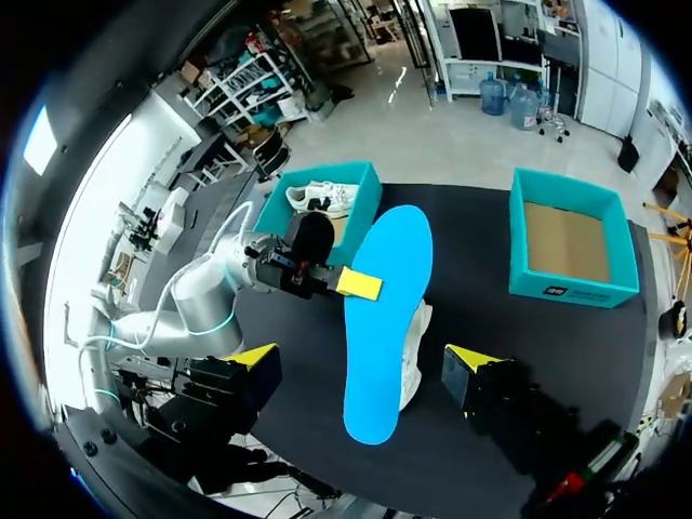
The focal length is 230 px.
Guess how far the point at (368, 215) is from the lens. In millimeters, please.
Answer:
Approximately 668 millimetres.
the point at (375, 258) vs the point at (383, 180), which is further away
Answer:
The point at (383, 180).
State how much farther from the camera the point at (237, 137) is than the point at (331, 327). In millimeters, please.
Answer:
Approximately 2713 millimetres.
